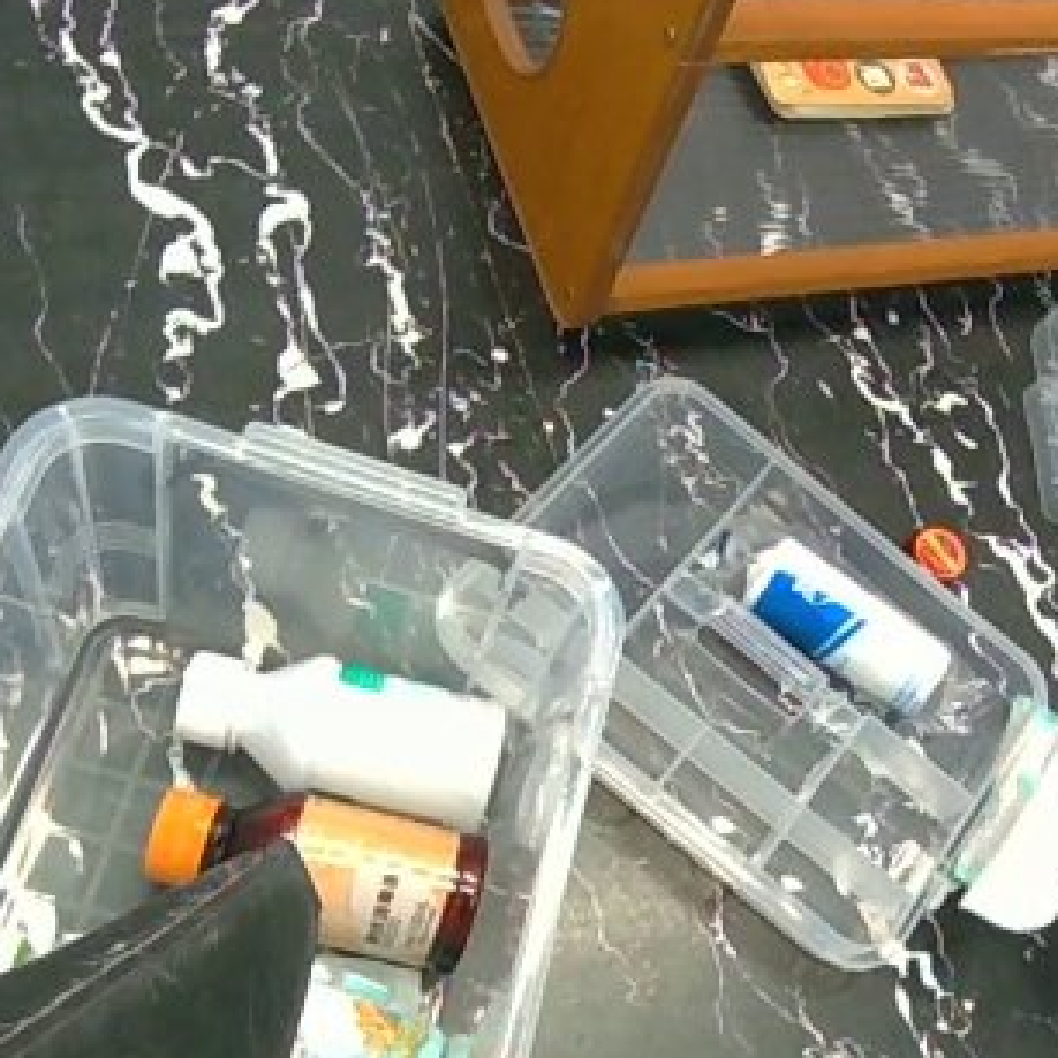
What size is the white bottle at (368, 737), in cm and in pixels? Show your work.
Real size ≈ 10.0 cm
Opposite edges: (179, 693), (496, 768)
Size in pixels = √((496 − 179)² + (768 − 693)²) = 326 px
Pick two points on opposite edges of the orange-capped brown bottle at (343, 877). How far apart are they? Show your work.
Real size ≈ 9.8 cm
Opposite edges: (154, 830), (476, 910)
Size in pixels = √((476 − 154)² + (910 − 830)²) = 332 px
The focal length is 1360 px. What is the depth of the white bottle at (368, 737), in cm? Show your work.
Depth = focal length × real size ÷ size in pixels = 1360 × 10.0 ÷ 326 = 41.7 cm
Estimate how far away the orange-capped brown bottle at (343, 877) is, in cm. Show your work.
Depth = focal length × real size ÷ size in pixels = 1360 × 9.8 ÷ 332 = 40.1 cm
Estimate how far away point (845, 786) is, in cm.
52.3
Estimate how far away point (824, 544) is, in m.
0.561
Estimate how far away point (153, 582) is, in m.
0.428
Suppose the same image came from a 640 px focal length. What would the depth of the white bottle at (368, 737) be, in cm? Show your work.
Depth = focal length × real size ÷ size in pixels = 640 × 10.0 ÷ 326 = 19.6 cm
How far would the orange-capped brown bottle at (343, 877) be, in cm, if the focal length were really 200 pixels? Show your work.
Depth = focal length × real size ÷ size in pixels = 200 × 9.8 ÷ 332 = 5.9 cm
